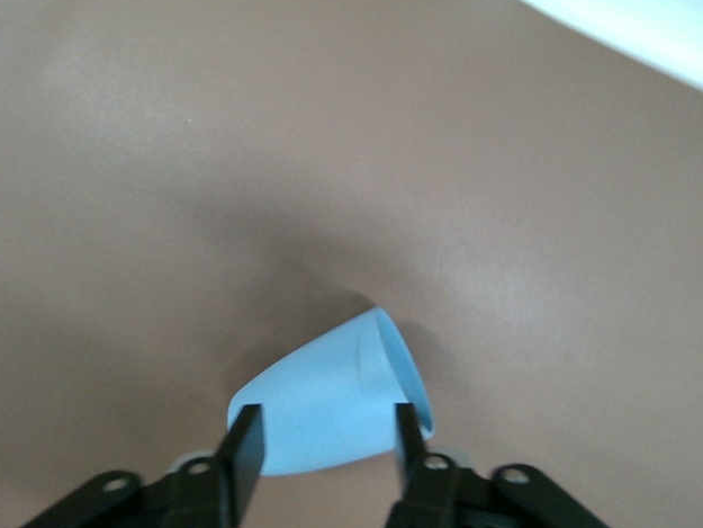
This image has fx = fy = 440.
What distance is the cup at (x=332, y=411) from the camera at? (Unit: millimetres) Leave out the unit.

215

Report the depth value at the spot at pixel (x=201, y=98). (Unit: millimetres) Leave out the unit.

303

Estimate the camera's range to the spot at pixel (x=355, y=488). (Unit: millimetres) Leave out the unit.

289

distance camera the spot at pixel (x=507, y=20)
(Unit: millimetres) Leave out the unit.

282

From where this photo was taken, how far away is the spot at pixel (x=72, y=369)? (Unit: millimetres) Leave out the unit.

311

